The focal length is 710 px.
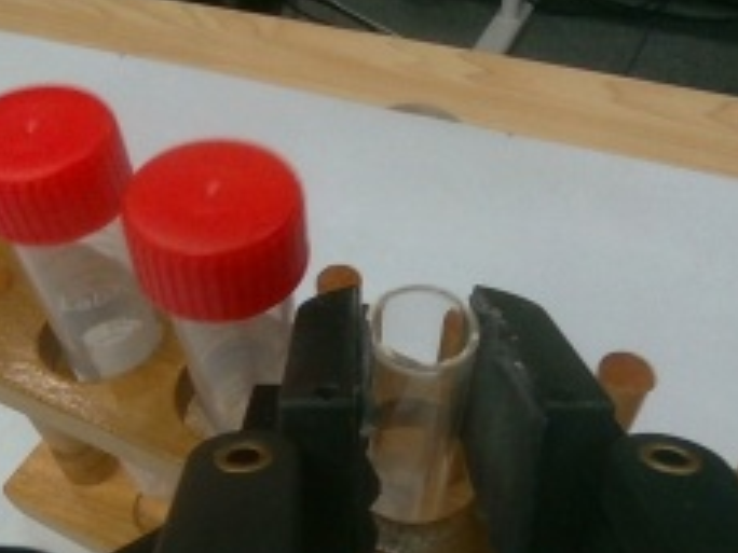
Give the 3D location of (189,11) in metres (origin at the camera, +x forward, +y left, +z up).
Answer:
(0.435, 0.110, 0.162)

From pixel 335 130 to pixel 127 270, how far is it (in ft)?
0.716

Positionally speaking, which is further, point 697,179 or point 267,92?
point 267,92

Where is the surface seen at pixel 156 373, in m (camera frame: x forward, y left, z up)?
(0.117, 0.036, -0.017)

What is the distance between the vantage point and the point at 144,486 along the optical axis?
16.9cm

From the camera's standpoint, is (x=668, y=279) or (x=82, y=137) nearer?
(x=82, y=137)

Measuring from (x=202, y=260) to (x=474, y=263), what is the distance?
189 mm

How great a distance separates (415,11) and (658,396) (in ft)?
5.392

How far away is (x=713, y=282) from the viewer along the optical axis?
248 millimetres

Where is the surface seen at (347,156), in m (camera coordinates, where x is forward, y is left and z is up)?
(0.300, 0.009, 0.050)

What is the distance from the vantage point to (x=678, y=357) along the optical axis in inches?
8.85

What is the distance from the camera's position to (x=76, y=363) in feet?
0.379

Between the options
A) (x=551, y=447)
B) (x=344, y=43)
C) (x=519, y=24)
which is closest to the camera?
(x=551, y=447)

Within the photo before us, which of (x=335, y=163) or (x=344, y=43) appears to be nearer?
(x=335, y=163)

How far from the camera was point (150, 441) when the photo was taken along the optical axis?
0.109 meters

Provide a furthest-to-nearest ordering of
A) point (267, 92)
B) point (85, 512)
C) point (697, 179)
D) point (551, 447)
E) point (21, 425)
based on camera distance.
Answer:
1. point (267, 92)
2. point (697, 179)
3. point (21, 425)
4. point (85, 512)
5. point (551, 447)

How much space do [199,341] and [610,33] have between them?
1.729 metres

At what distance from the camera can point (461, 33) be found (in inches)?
64.52

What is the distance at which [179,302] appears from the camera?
3.10 inches

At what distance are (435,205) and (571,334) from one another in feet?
0.251

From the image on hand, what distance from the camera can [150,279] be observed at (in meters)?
0.079

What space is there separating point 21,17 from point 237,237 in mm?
439

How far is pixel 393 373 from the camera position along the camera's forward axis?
0.086 metres
